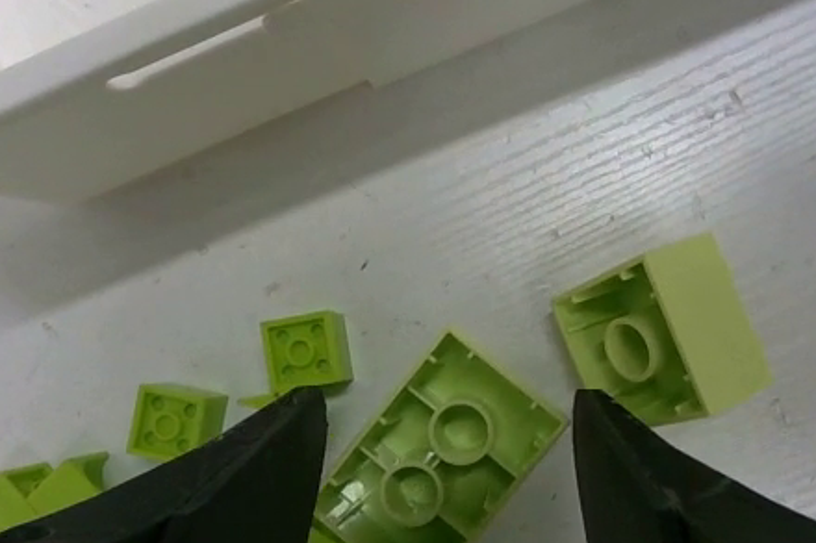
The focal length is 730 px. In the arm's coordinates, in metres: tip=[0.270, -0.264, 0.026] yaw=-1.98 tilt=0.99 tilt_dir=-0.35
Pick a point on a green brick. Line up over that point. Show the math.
Green brick: pixel (178, 417)
Going straight down, the gripper lands at: (458, 404)
Error right in the image ≈ -0.064 m
Error up in the image ≈ -0.003 m
Image right, in the arm's axes = (cos(yaw), sin(yaw)) = (cos(-1.98), sin(-1.98)) = (-0.398, -0.917)
Image up, in the arm's axes = (-sin(yaw), cos(yaw)) = (0.917, -0.398)
Move = error right × image right + error up × image up = -0.064 × (-0.398, -0.917) + (-0.003) × (0.917, -0.398) = (0.023, 0.060) m
New position = tip + move = (0.270, -0.264) + (0.023, 0.060) = (0.293, -0.204) m
Length of the move = √(0.023² + 0.060²) = 0.064 m
Lined up before the move (within 0.02 m)? 0.064 ≥ 0.02, so no
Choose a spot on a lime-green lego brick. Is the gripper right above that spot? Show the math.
Lime-green lego brick: pixel (657, 332)
Going straight down, the gripper lands at: (458, 404)
Error right in the image ≈ 0.039 m
Error up in the image ≈ 0.014 m
Image right, in the arm's axes = (cos(yaw), sin(yaw)) = (cos(-1.98), sin(-1.98)) = (-0.398, -0.917)
Image up, in the arm's axes = (-sin(yaw), cos(yaw)) = (0.917, -0.398)
Move = error right × image right + error up × image up = 0.039 × (-0.398, -0.917) + 0.014 × (0.917, -0.398) = (-0.003, -0.041) m
New position = tip + move = (0.270, -0.264) + (-0.003, -0.041) = (0.267, -0.305) m
Length of the move = √((-0.003)² + (-0.041)²) = 0.041 m
Lined up (within 0.02 m)? 0.041 ≥ 0.02, so no
